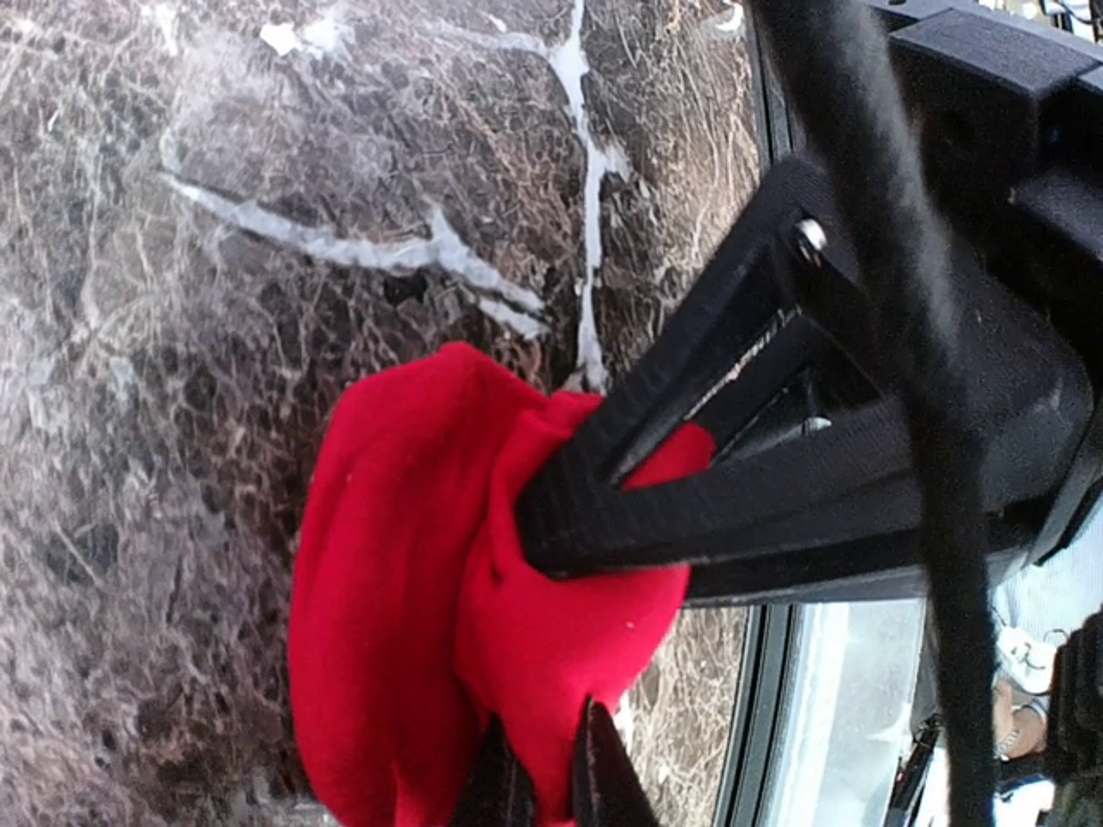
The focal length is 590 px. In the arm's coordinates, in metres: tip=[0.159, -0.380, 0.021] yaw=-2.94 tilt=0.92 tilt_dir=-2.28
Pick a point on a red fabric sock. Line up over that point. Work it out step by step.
Red fabric sock: pixel (426, 629)
Going straight down, the gripper lands at: (501, 706)
Gap right in the picture ≈ -0.020 m
Gap up in the picture ≈ 0.019 m
Picture right, in the arm's axes = (cos(yaw), sin(yaw)) = (cos(-2.94), sin(-2.94)) = (-0.980, -0.200)
Picture up, in the arm's axes = (-sin(yaw), cos(yaw)) = (0.200, -0.980)
Move = gap right × picture right + gap up × picture up = -0.020 × (-0.980, -0.200) + 0.019 × (0.200, -0.980) = (0.023, -0.015) m
New position = tip + move = (0.159, -0.380) + (0.023, -0.015) = (0.182, -0.395) m
Length of the move = √(0.023² + (-0.015)²) = 0.027 m
Lined up to begin with (within 0.02 m)? 0.027 ≥ 0.02, so no
